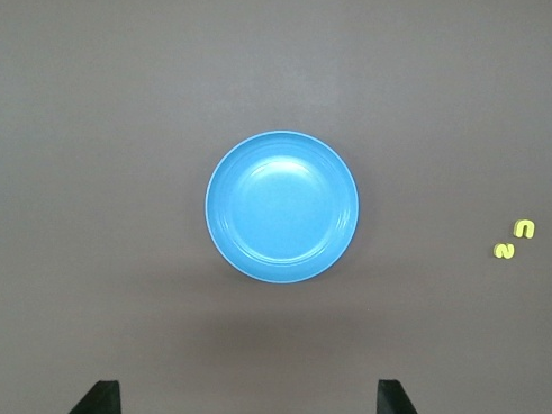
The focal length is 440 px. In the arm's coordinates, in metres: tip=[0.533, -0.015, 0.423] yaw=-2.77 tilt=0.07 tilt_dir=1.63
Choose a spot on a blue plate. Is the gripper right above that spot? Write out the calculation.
Blue plate: at (280, 203)
Where the gripper would land: (277, 222)
Gap right in the image ≈ 0.004 m
Gap up in the image ≈ 0.025 m
Image right, in the arm's axes = (cos(yaw), sin(yaw)) = (cos(-2.77), sin(-2.77)) = (-0.932, -0.363)
Image up, in the arm's axes = (-sin(yaw), cos(yaw)) = (0.363, -0.932)
Move = gap right * image right + gap up * image up = 0.004 * (-0.932, -0.363) + 0.025 * (0.363, -0.932) = (0.005, -0.025) m
Target = tip + move = (0.533, -0.015) + (0.005, -0.025) = (0.538, -0.040) m
Length of the move = sqrt(0.005^2 + (-0.025)^2) = 0.025 m
Lined up (within 0.02 m)? 0.025 >= 0.02, so no
